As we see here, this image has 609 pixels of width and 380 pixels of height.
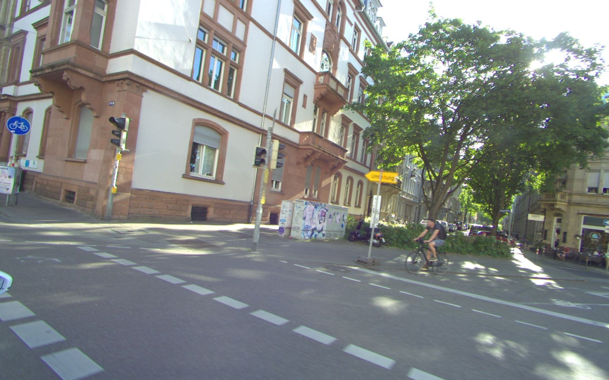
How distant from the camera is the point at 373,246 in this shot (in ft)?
48.8

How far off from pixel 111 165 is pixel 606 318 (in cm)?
1422

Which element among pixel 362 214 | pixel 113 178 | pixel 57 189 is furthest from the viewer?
pixel 362 214

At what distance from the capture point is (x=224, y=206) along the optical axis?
48.8ft

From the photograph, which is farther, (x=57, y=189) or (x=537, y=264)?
(x=537, y=264)

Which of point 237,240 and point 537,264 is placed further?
point 537,264

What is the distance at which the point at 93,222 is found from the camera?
9739 mm

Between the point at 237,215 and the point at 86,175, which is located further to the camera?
the point at 237,215

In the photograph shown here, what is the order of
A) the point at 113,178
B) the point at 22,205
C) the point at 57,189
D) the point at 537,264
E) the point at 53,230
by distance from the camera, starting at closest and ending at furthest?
1. the point at 53,230
2. the point at 113,178
3. the point at 22,205
4. the point at 57,189
5. the point at 537,264

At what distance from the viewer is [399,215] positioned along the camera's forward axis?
41738 millimetres

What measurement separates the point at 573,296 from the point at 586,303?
1.01m

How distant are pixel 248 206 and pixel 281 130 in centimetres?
477

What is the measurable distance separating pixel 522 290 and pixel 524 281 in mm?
2910

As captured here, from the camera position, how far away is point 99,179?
34.9 ft

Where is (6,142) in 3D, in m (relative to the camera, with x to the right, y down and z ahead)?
(-16.58, -3.01, 17.33)

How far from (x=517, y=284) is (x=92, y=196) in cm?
1513

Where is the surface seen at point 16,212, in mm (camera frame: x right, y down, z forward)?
(-8907, 402, 9650)

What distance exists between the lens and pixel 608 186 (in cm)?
2606

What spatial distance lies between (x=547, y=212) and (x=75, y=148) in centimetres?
3696

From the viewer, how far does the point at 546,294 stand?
30.6 ft

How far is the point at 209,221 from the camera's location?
14.2 meters

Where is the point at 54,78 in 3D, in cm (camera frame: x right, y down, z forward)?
(-937, -431, 1168)

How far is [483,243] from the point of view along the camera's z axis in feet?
58.7
